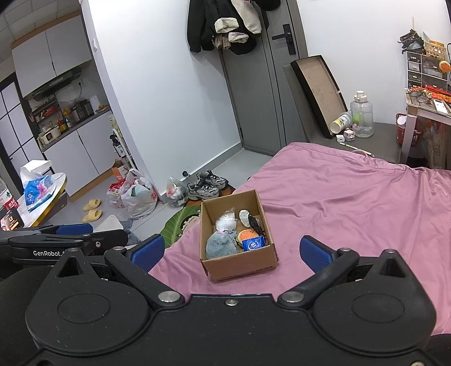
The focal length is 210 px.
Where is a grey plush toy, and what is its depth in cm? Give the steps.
Pixel: (221, 241)
Edge pixels: (206, 245), (235, 243)
Apparent size = √((235 − 206)² + (245 − 243)²) = 29 px
True size ≈ 6.6 cm
Depth = focal length × true size ÷ apparent size = 210 × 6.6 ÷ 29 = 47.8 cm
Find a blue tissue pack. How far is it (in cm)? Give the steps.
Pixel: (259, 240)
Edge pixels: (242, 246), (264, 241)
Apparent size = √((264 − 242)² + (246 − 241)²) = 23 px
True size ≈ 5.3 cm
Depth = focal length × true size ÷ apparent size = 210 × 5.3 ÷ 23 = 48.4 cm
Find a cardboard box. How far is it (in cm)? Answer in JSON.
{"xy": [262, 260], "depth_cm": 43.1}
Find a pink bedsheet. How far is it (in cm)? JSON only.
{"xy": [367, 205], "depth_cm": 51.6}
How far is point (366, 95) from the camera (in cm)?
96.0
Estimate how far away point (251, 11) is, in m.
1.014
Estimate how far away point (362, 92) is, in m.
0.803
